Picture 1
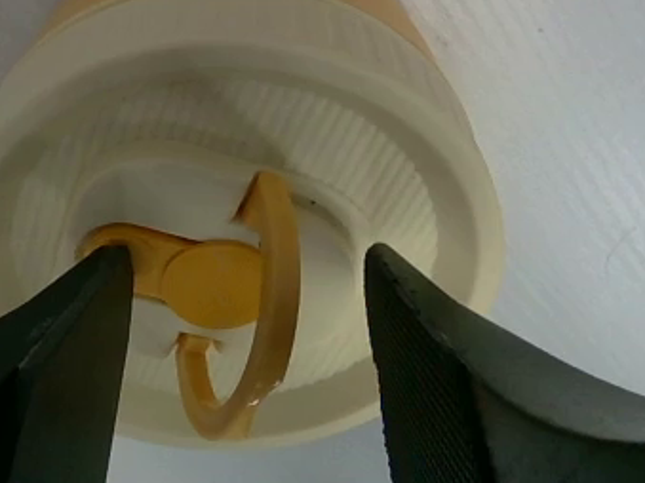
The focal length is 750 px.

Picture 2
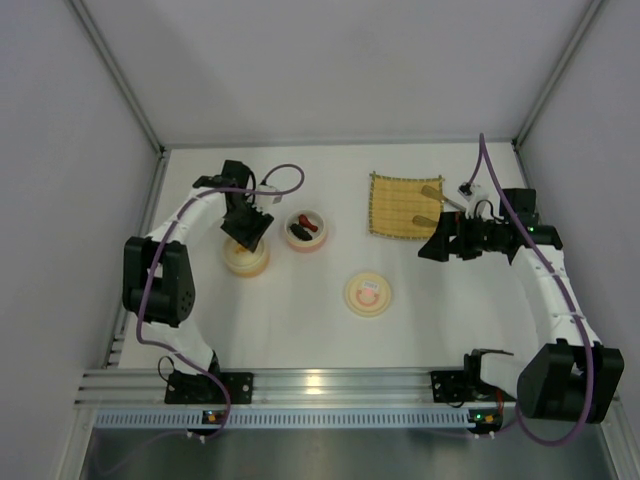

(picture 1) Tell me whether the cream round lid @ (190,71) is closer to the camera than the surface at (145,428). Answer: Yes
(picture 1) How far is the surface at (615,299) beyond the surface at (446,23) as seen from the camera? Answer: 7.0 cm
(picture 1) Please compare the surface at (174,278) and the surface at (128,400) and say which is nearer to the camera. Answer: The surface at (174,278)
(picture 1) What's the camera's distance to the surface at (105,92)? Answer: 13.1 cm
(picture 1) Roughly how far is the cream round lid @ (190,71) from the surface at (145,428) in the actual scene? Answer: 9.8 cm
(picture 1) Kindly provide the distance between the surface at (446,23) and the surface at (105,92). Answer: 9.6 cm
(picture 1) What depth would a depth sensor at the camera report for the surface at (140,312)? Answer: 16.4 cm
